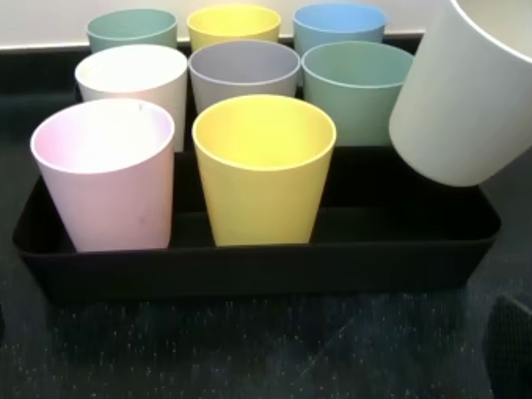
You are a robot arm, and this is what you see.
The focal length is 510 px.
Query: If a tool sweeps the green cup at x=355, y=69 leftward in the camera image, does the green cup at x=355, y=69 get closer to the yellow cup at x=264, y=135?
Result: yes
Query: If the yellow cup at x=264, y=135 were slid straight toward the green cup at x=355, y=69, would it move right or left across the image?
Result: right
